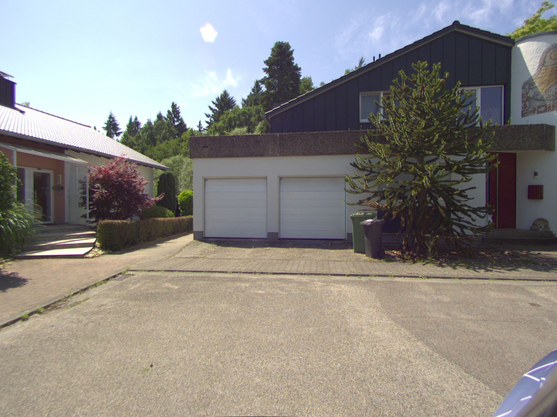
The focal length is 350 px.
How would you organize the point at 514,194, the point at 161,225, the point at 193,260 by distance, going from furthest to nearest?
1. the point at 161,225
2. the point at 514,194
3. the point at 193,260

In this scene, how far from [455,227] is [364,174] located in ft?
9.88

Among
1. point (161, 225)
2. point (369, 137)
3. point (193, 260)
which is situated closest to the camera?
point (193, 260)

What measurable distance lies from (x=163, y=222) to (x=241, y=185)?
4.81 metres

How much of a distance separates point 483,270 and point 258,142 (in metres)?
7.41

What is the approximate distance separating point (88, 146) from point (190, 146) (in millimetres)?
5509

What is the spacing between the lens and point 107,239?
1036 centimetres

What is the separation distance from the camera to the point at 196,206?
40.1ft

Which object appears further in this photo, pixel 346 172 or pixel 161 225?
pixel 161 225

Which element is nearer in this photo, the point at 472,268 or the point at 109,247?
the point at 472,268

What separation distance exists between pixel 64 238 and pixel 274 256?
6.98 meters

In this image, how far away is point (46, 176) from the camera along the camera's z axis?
13.3 metres

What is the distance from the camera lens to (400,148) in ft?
31.3

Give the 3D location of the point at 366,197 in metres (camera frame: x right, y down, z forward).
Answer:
(2.34, -0.27, 9.38)

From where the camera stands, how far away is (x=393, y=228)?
11449 millimetres

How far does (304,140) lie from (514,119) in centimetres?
735

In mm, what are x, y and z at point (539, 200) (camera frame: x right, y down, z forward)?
(8352, -251, 11612)

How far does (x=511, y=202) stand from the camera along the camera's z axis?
12.1 m

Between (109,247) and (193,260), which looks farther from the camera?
(109,247)

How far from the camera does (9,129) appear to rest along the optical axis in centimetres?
1047

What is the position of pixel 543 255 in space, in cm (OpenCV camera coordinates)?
(648, 112, 890)

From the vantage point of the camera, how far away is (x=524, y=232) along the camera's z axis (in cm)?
1110

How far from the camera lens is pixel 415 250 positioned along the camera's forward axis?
31.0ft
